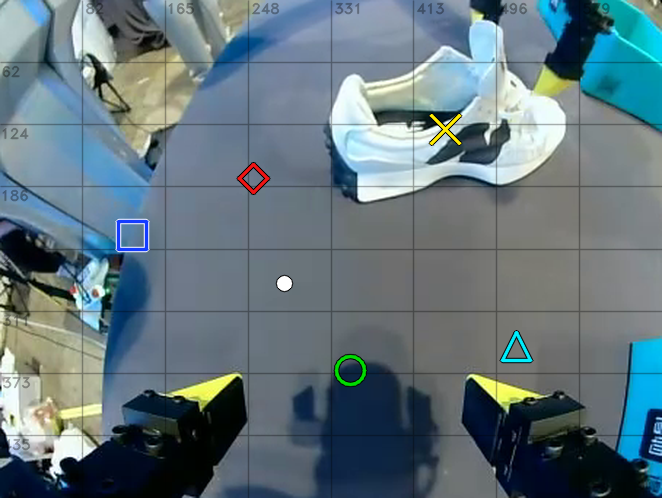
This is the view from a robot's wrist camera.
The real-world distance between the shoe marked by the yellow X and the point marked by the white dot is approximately 20.7cm.
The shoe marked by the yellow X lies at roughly 23.2cm from the camera.
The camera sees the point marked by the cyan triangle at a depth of 24.5cm.
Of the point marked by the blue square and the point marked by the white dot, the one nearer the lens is the point marked by the white dot.
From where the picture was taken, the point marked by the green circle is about 26.4cm away.
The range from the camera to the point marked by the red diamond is 34.7cm.
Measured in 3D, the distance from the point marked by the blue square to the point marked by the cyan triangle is 47.4cm.
